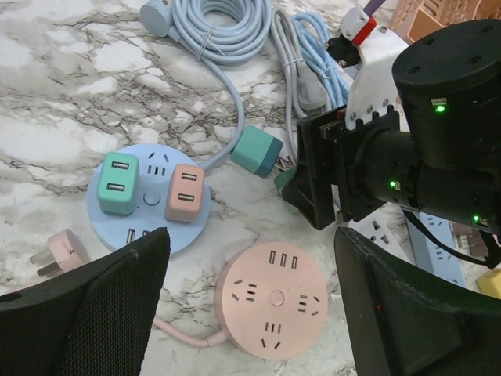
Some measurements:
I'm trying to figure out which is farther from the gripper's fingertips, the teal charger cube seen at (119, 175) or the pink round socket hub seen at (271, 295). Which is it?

the pink round socket hub

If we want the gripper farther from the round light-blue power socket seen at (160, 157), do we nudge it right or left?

right

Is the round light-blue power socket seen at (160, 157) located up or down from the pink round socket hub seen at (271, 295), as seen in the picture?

up

